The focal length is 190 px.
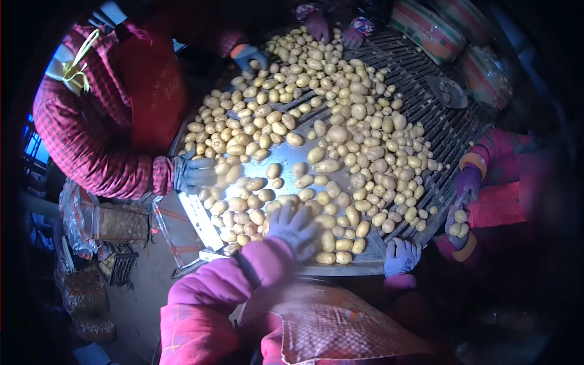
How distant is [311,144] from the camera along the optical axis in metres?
0.540

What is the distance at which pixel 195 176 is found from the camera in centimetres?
46.0

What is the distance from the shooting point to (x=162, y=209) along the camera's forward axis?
61.3 centimetres

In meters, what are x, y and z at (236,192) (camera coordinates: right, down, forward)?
(-0.188, 0.000, 0.497)

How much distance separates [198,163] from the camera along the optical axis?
45.4 cm

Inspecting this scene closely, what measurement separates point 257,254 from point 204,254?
0.225 meters

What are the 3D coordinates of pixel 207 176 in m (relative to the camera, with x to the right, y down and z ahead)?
(-0.273, -0.044, 0.477)

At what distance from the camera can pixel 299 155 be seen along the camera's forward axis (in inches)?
21.06

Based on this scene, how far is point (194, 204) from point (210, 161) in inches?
5.31

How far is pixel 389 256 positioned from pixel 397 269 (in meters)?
0.045

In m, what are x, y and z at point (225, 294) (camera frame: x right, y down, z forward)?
(-0.131, 0.168, 0.256)

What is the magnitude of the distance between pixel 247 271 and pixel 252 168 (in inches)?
12.20

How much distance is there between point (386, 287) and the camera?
38.5 cm

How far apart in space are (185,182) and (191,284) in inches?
12.34

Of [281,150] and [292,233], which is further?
[281,150]

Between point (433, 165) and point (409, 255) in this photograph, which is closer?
point (409, 255)

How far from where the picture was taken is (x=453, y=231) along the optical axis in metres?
0.415

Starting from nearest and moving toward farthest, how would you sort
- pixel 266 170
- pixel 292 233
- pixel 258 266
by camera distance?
1. pixel 258 266
2. pixel 292 233
3. pixel 266 170

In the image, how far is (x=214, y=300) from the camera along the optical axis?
0.237 m

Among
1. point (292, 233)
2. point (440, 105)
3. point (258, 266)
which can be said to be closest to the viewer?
point (258, 266)

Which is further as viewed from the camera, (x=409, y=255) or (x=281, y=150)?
(x=281, y=150)

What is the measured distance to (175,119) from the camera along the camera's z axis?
0.451 m

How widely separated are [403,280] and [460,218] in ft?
0.900
